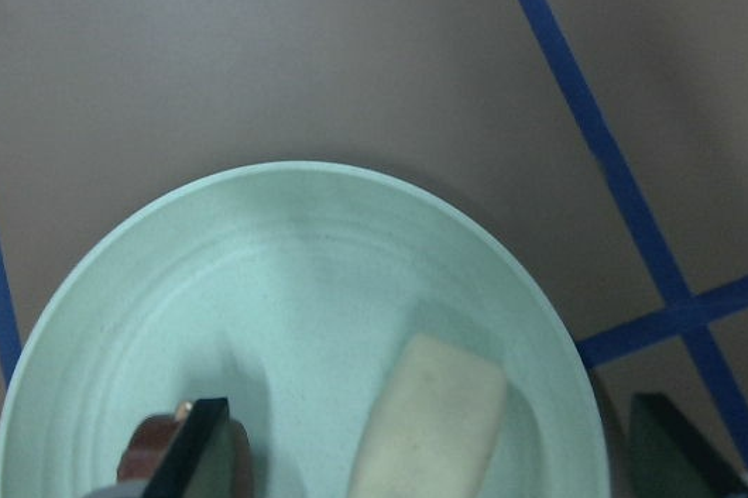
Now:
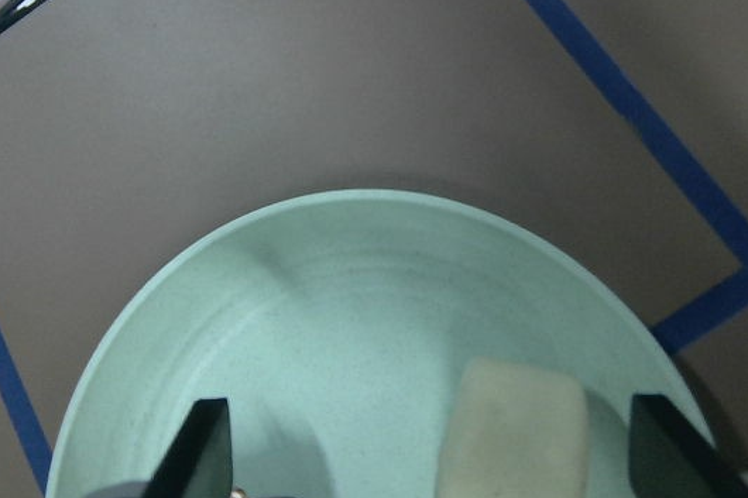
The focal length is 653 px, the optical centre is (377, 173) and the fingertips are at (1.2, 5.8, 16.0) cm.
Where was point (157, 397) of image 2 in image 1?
[129, 310]
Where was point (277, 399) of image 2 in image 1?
[237, 335]
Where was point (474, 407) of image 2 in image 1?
[411, 372]
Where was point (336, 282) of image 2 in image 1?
[312, 244]
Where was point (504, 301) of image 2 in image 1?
[456, 291]
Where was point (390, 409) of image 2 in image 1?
[335, 364]
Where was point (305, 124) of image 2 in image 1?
[315, 98]
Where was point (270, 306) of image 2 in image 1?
[248, 252]
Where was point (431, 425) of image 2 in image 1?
[368, 386]
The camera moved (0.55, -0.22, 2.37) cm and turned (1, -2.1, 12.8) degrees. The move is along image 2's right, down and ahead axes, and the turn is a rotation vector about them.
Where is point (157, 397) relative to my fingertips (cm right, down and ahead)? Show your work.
In image 1: (129, 310)
Lens distortion: small
Without the rotation = (129, 310) rotated by (-1, 2.1, -12.8) degrees = (192, 369)
Disparity in x = 192 - 157 = 35 px
Pixels from centre = 192 - 377 = -185 px
Depth = (focal length * move right - pixels from centre * move ahead) / disparity = (653 * 0.55 - (-185) * 2.37) / 35 = (359.15 - (-438.45)) / 35 = 797.6 / 35 = 22.8 cm
Right of the camera = (x - centre x) * depth / focal length = (157 - 377) * 22.8 / 653 = -7.7 cm
Down from the camera = (y - centre y) * depth / focal length = (397 - 173) * 22.8 / 653 = 7.8 cm
From the fingertips = (right, down, depth) - fingertips = (-7.7, 7.8, 22.8) - (1.2, 5.8, 16.0) = (-8.9, 2.0, 6.8) cm
Between the fingers? no
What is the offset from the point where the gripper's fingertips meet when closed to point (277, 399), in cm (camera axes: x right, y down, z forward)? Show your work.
In image 1: (237, 335)
Lens distortion: small
Without the rotation = (237, 335) rotated by (-1, 2.1, -12.8) degrees = (301, 370)
Disparity in y = 370 - 399 = -29 px
Pixels from centre = 370 - 173 = 197 px
Depth = (focal length * move down - pixels from centre * move ahead) / disparity = (653 * (-0.22) - 197 * 2.37) / (-29) = (-143.66 - 466.89) / (-29) = -610.55 / (-29) = 21.1 cm
Right of the camera = (x - centre x) * depth / focal length = (277 - 377) * 21.1 / 653 = -3.2 cm
Down from the camera = (y - centre y) * depth / focal length = (399 - 173) * 21.1 / 653 = 7.3 cm
From the fingertips = (right, down, depth) - fingertips = (-3.2, 7.3, 21.1) - (1.2, 5.8, 16.0) = (-4.4, 1.5, 5.1) cm
Between the fingers? no
